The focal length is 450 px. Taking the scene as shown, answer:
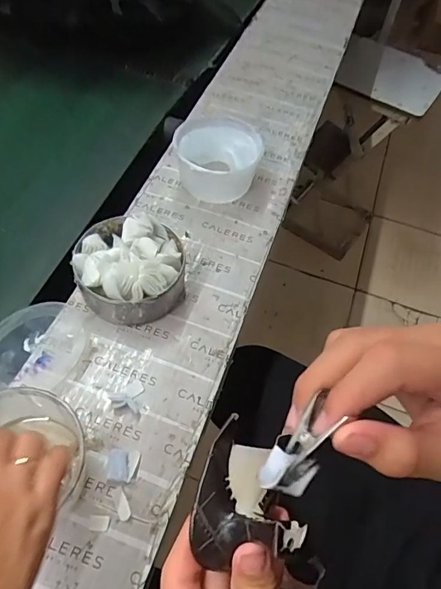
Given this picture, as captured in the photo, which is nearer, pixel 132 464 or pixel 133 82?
pixel 132 464

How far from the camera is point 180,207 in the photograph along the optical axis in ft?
1.998

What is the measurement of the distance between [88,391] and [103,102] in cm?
52.9

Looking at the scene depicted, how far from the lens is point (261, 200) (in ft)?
2.055

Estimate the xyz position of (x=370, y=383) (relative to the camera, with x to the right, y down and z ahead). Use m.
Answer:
(0.062, 0.037, 0.186)

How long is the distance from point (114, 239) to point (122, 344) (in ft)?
0.400

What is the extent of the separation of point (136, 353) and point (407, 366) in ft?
1.131

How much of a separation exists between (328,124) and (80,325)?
128.6cm

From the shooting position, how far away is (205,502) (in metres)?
0.219

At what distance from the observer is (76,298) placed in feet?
1.678

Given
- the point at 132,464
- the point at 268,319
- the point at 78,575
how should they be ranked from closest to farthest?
the point at 78,575 < the point at 132,464 < the point at 268,319

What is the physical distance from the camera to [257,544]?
0.207 meters

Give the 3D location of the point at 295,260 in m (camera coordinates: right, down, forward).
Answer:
(0.281, -0.129, 1.672)

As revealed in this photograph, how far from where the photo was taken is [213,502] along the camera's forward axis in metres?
0.219

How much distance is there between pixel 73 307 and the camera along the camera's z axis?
0.506m

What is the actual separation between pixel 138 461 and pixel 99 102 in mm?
605

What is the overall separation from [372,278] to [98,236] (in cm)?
136.1

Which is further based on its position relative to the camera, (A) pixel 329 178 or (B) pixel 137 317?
(A) pixel 329 178

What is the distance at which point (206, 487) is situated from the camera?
221 millimetres

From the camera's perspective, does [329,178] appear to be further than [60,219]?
Yes

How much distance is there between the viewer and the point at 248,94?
76.8 centimetres

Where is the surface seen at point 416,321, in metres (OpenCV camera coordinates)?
(0.711, 0.099, 1.629)

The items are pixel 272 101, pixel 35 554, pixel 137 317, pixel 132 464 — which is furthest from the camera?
pixel 272 101
